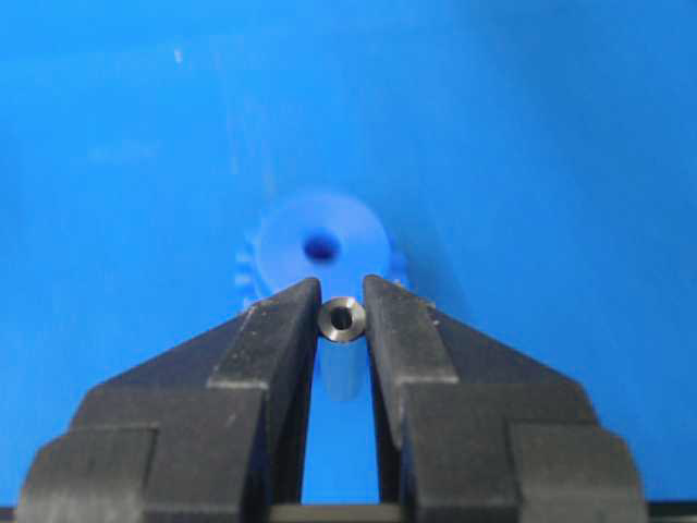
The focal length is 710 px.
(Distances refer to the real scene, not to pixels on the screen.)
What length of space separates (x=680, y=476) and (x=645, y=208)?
0.121 metres

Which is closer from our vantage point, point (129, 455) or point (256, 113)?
point (129, 455)

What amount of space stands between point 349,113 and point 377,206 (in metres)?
0.056

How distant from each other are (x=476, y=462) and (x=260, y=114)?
28.0 centimetres

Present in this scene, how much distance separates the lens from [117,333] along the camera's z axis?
0.899ft

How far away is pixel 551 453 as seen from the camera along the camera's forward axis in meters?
0.078

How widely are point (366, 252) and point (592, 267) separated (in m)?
0.112

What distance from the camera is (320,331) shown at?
15.2 cm

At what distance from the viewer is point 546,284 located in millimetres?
296

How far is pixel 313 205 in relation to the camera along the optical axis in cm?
25.7

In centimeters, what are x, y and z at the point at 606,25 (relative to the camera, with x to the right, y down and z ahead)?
(14.1, -13.3, 38.2)

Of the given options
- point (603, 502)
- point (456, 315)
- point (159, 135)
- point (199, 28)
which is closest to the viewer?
point (603, 502)

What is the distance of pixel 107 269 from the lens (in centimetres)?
28.8

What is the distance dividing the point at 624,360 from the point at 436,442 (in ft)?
0.726

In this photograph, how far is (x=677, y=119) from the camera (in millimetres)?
349

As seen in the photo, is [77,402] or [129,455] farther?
[77,402]

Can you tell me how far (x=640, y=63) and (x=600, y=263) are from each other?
5.16 inches

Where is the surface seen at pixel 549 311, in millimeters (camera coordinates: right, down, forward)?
(84, 16, 289)

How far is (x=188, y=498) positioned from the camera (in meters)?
0.078

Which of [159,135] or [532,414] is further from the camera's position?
[159,135]

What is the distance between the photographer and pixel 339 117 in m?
0.338

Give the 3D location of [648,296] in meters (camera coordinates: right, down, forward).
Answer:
(0.127, 0.011, 0.295)

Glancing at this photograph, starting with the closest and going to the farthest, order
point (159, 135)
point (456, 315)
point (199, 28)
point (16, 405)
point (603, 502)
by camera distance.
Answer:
point (603, 502) → point (16, 405) → point (456, 315) → point (159, 135) → point (199, 28)
